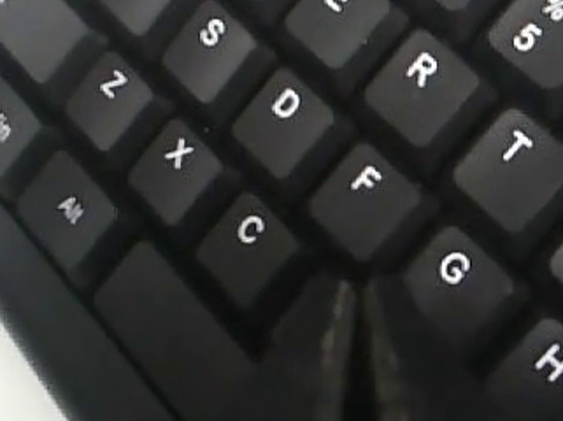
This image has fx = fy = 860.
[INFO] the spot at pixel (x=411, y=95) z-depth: 13 cm
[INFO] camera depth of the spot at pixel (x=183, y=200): 15 cm
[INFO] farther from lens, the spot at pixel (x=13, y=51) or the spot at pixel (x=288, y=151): the spot at pixel (x=13, y=51)
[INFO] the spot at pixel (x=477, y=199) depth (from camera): 13 cm
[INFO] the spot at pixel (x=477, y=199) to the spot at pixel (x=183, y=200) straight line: 5 cm
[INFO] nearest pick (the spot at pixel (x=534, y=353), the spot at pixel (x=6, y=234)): the spot at pixel (x=534, y=353)
